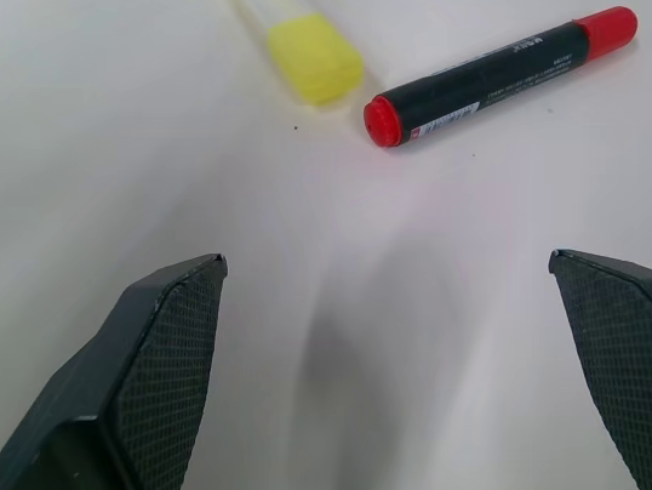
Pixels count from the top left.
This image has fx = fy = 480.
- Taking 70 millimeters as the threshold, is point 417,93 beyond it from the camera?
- Yes.
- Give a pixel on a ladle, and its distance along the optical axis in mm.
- I don't see a ladle.
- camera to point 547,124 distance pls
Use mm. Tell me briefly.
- Point 547,124 lies at roughly 175 millimeters from the camera.
